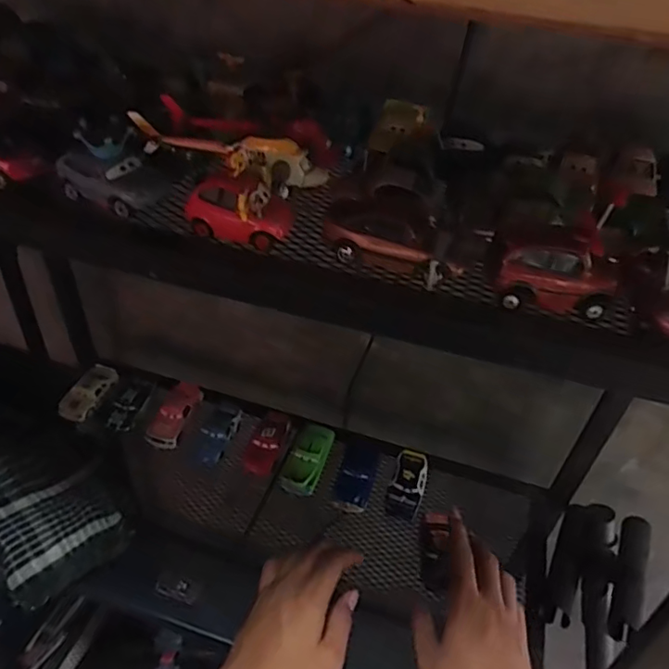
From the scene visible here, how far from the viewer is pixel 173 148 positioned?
282 millimetres

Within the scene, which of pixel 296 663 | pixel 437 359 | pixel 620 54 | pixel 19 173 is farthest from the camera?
pixel 437 359

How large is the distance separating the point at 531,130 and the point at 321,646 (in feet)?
1.326

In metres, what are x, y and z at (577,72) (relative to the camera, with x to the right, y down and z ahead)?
(0.164, -0.176, 0.370)

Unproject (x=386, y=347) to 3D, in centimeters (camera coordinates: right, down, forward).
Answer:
(5.4, 1.3, 56.8)

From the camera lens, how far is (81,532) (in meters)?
0.479

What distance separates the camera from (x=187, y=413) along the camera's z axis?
605 millimetres

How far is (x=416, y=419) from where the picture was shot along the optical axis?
62.0 cm

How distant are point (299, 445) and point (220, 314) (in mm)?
178

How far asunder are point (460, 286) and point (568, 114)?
21.8cm

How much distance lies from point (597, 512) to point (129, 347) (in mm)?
567

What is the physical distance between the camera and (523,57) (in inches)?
14.83

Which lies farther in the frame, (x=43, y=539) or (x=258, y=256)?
(x=43, y=539)

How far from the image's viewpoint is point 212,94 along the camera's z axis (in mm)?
365

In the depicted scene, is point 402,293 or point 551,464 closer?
point 402,293

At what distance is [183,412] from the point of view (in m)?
0.602

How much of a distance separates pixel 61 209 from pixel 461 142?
0.435 meters

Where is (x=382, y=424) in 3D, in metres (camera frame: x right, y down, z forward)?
(0.055, 0.105, 0.639)

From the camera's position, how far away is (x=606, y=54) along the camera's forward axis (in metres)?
0.360

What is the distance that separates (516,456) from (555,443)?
51 millimetres

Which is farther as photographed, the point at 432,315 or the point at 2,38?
the point at 2,38

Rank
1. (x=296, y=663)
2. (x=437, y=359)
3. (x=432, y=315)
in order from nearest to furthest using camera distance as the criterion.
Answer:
(x=432, y=315), (x=296, y=663), (x=437, y=359)

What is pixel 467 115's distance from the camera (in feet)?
1.308
